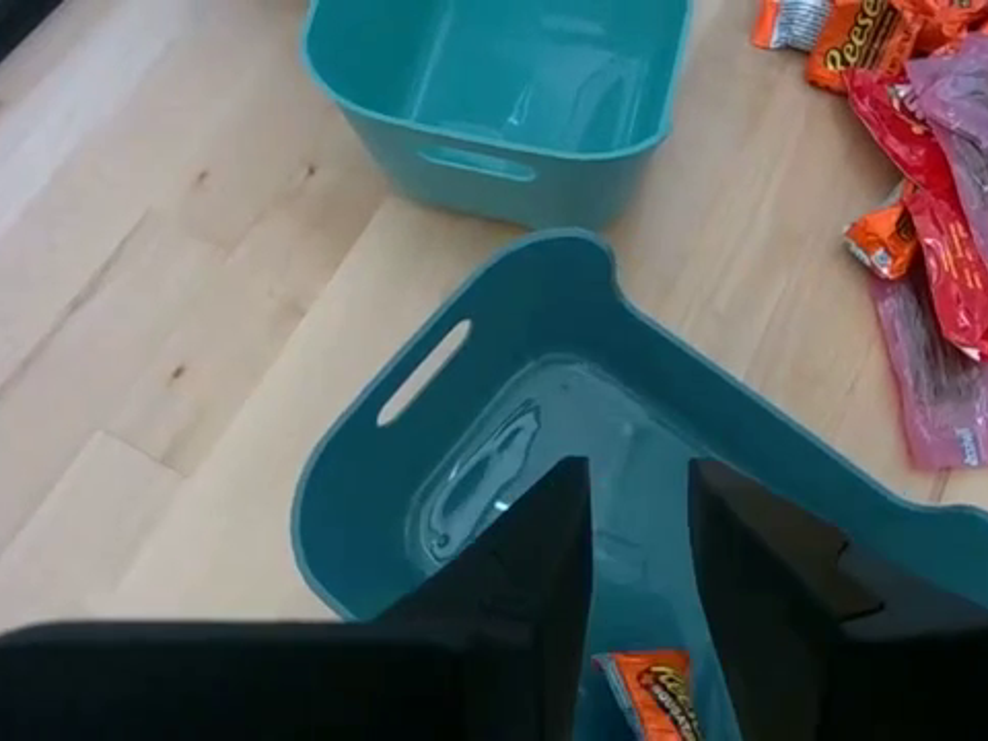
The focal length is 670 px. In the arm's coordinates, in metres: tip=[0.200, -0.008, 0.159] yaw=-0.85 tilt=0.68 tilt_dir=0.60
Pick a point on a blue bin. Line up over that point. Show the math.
Blue bin: at (503, 95)
Going straight down, the gripper lands at: (567, 557)
Error right in the picture ≈ -0.034 m
Error up in the picture ≈ 0.222 m
Picture right, in the arm's axes = (cos(yaw), sin(yaw)) = (cos(-0.85), sin(-0.85)) = (0.660, -0.751)
Picture up, in the arm's axes = (-sin(yaw), cos(yaw)) = (0.751, 0.660)
Move = error right × picture right + error up × picture up = -0.034 × (0.660, -0.751) + 0.222 × (0.751, 0.660) = (0.144, 0.172) m
New position = tip + move = (0.200, -0.008) + (0.144, 0.172) = (0.344, 0.164) m
Distance to move = √(0.144² + 0.172²) = 0.224 m
Lined up already (within 0.02 m)? 0.224 ≥ 0.02, so no
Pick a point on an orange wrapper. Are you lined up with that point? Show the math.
Orange wrapper: at (869, 33)
Going straight down, the gripper lands at: (567, 557)
Error right in the picture ≈ 0.148 m
Error up in the picture ≈ 0.250 m
Picture right, in the arm's axes = (cos(yaw), sin(yaw)) = (cos(-0.85), sin(-0.85)) = (0.660, -0.751)
Picture up, in the arm's axes = (-sin(yaw), cos(yaw)) = (0.751, 0.660)
Move = error right × picture right + error up × picture up = 0.148 × (0.660, -0.751) + 0.250 × (0.751, 0.660) = (0.285, 0.054) m
New position = tip + move = (0.200, -0.008) + (0.285, 0.054) = (0.485, 0.046) m
Distance to move = √(0.285² + 0.054²) = 0.290 m
Lined up (within 0.02 m)? 0.290 ≥ 0.02, so no
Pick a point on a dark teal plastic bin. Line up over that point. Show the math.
Dark teal plastic bin: at (567, 379)
Going straight down, the gripper lands at: (567, 557)
Error right in the picture ≈ -0.001 m
Error up in the picture ≈ 0.075 m
Picture right, in the arm's axes = (cos(yaw), sin(yaw)) = (cos(-0.85), sin(-0.85)) = (0.660, -0.751)
Picture up, in the arm's axes = (-sin(yaw), cos(yaw)) = (0.751, 0.660)
Move = error right × picture right + error up × picture up = -0.001 × (0.660, -0.751) + 0.075 × (0.751, 0.660) = (0.056, 0.050) m
New position = tip + move = (0.200, -0.008) + (0.056, 0.050) = (0.256, 0.042) m
Distance to move = √(0.056² + 0.050²) = 0.075 m
Lined up already (within 0.02 m)? 0.075 ≥ 0.02, so no
